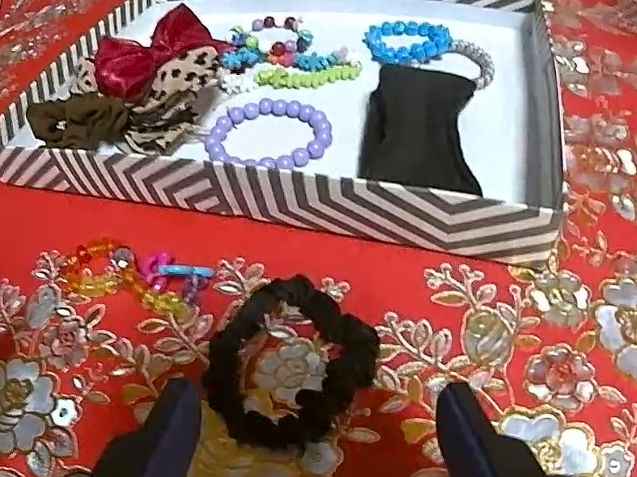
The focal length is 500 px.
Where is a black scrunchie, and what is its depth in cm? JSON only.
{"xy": [351, 371], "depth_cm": 17.2}
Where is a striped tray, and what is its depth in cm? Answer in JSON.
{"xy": [446, 221], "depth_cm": 18.9}
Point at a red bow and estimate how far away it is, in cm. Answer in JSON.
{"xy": [126, 68], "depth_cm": 29.4}
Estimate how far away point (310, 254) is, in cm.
21.9
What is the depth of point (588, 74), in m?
0.28
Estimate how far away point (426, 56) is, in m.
0.29
